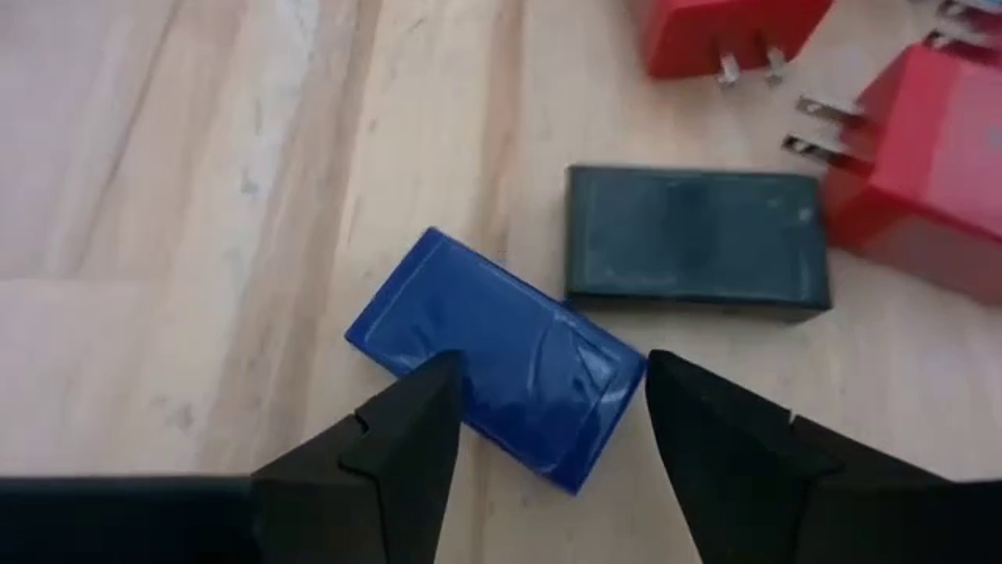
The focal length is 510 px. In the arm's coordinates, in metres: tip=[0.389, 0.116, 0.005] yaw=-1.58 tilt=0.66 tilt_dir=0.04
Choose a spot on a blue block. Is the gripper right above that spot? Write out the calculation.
Blue block: pixel (551, 373)
Going straight down, the gripper lands at: (552, 368)
Error right in the picture ≈ -0.001 m
Error up in the picture ≈ -0.002 m
Picture right, in the arm's axes = (cos(yaw), sin(yaw)) = (cos(-1.58), sin(-1.58)) = (-0.009, -1.000)
Picture up, in the arm's axes = (-sin(yaw), cos(yaw)) = (1.000, -0.009)
Move = error right × picture right + error up × picture up = -0.001 × (-0.009, -1.000) + (-0.002) × (1.000, -0.009) = (-0.002, 0.001) m
Goal = tip + move = (0.389, 0.116) + (-0.002, 0.001) = (0.387, 0.117) m
Length of the move = √((-0.002)² + 0.001²) = 0.002 m
Lined up (within 0.02 m)? 0.002 < 0.02, so yes
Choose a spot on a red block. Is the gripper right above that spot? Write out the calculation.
Red block: pixel (694, 30)
Going straight down, the gripper lands at: (552, 368)
Error right in the picture ≈ 0.035 m
Error up in the picture ≈ 0.078 m
Picture right, in the arm's axes = (cos(yaw), sin(yaw)) = (cos(-1.58), sin(-1.58)) = (-0.009, -1.000)
Picture up, in the arm's axes = (-sin(yaw), cos(yaw)) = (1.000, -0.009)
Move = error right × picture right + error up × picture up = 0.035 × (-0.009, -1.000) + 0.078 × (1.000, -0.009) = (0.078, -0.036) m
Goal = tip + move = (0.389, 0.116) + (0.078, -0.036) = (0.467, 0.080) m
Length of the move = √(0.078² + (-0.036)²) = 0.086 m
Lined up (within 0.02 m)? 0.086 ≥ 0.02, so no
